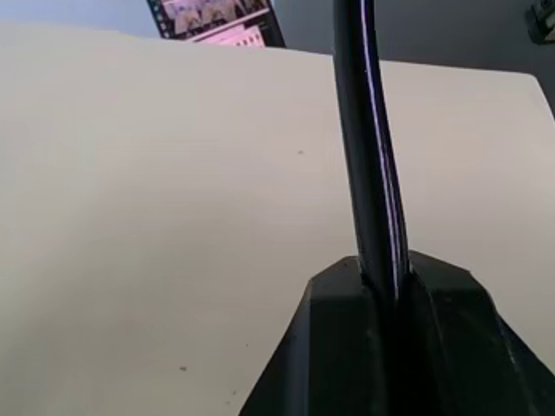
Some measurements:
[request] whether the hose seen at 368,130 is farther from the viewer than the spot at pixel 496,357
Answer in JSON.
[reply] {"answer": true}
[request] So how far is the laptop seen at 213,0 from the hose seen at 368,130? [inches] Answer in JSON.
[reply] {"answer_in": 34.0}
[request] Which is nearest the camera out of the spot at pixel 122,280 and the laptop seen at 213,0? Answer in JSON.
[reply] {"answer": "spot at pixel 122,280"}
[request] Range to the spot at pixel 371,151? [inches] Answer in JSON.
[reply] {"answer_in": 3.4}
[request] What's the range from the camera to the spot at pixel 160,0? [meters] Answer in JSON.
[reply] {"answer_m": 0.832}
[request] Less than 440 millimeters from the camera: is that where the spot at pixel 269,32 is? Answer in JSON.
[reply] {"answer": false}
